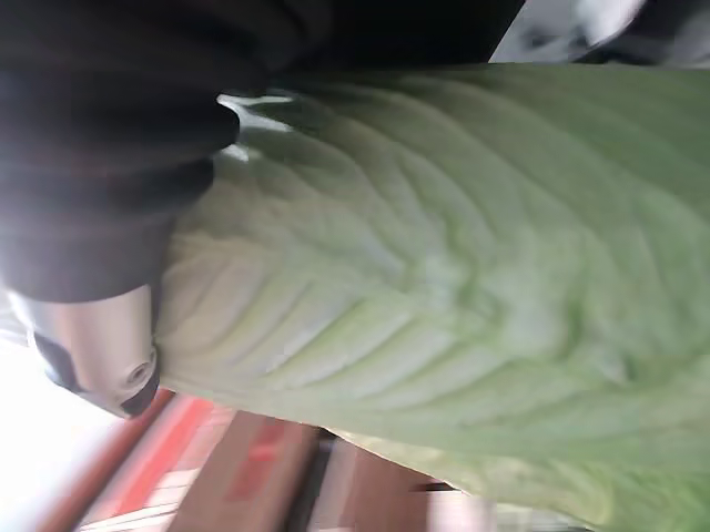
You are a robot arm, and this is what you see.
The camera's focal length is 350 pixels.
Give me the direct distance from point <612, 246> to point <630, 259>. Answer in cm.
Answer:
Approx. 0.4 cm
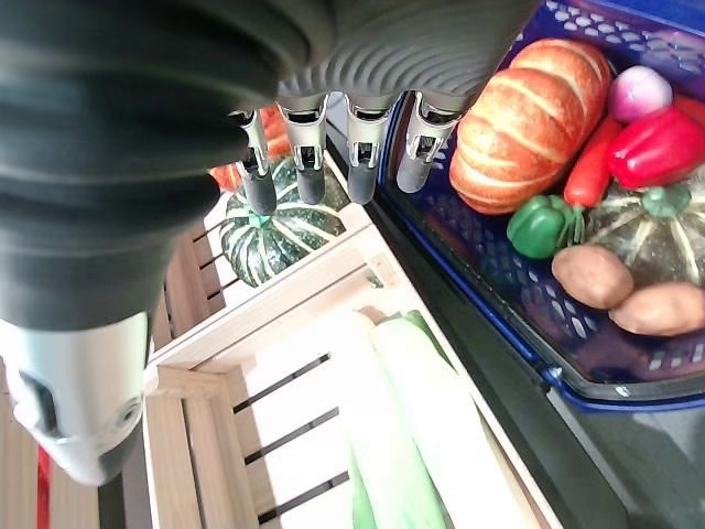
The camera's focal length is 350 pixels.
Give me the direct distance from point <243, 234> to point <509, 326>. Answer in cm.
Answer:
Approx. 38.9 cm
